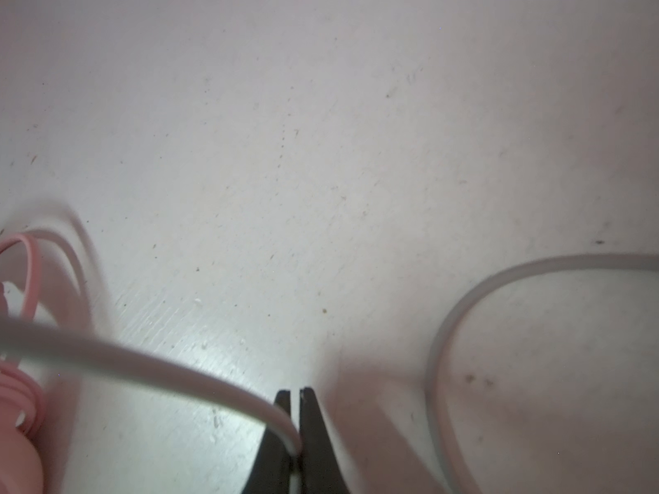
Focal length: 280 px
Q: Give the depth of the surface at [251, 384] relative to the camera.
A: 494 mm
B: 117 mm
C: 1014 mm
D: 241 mm
A: B
Q: What depth would a depth sensor at the camera report for the surface at [585, 202]?
A: 63 mm
B: 101 mm
A: B
Q: Distance of the surface at [213, 51] from the lens?
A: 275 mm
B: 169 mm
A: B
Q: How much distance separates the camera from the surface at [461, 140]?
A: 28 mm
B: 116 mm
C: 57 mm
D: 14 mm
A: B
Q: What distance is the surface at [9, 452] from the camera at?
A: 494 mm
B: 304 mm
C: 187 mm
D: 115 mm
A: D
Q: How far away does the surface at [467, 295] sit from the point where this was shot?
A: 104 mm
B: 632 mm
C: 190 mm
D: 346 mm
A: A
